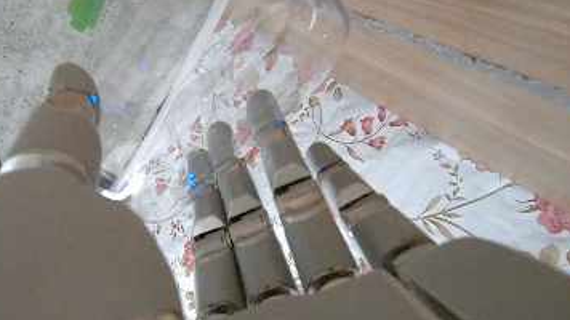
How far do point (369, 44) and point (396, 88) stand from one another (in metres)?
0.090

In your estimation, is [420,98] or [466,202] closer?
[420,98]

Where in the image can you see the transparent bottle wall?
(208, 36)

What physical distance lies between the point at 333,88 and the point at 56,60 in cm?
58.7

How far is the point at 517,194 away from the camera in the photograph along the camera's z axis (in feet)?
1.570

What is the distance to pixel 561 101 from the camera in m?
0.243

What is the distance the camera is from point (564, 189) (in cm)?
38.3

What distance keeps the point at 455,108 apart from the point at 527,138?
60 mm

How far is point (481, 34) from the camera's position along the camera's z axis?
0.755 feet

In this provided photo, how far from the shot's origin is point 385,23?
29.9cm

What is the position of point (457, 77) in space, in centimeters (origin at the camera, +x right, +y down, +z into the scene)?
(11.8, -5.1, 30.6)

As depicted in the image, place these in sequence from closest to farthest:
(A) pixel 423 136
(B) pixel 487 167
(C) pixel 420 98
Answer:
1. (C) pixel 420 98
2. (B) pixel 487 167
3. (A) pixel 423 136

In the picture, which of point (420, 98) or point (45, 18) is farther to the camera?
point (45, 18)

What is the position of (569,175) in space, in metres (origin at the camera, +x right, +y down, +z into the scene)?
(0.214, 0.016, 0.341)

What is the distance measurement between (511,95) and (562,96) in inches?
1.50

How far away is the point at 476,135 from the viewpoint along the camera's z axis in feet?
1.327

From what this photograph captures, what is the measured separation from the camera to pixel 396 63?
0.362 metres

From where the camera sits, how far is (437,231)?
0.508 m
